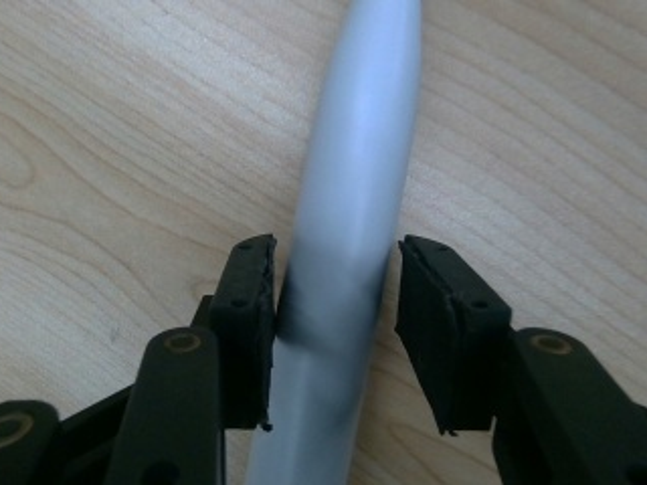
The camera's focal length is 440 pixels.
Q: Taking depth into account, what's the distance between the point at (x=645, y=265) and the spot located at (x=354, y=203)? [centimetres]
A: Roughly 9.0 cm.
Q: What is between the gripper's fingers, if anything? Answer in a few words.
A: A long, smooth, pale object
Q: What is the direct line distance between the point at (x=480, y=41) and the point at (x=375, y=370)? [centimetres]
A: Roughly 9.3 cm in a straight line.
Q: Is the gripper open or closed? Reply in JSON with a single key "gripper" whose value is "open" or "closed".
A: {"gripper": "open"}
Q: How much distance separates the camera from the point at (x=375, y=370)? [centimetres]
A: 12.3 cm from the camera.
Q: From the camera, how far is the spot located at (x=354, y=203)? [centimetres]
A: Its depth is about 8.7 cm.
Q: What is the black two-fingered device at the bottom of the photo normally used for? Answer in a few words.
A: Grasping and holding objects
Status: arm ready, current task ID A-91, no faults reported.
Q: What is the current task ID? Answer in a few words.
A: A-91
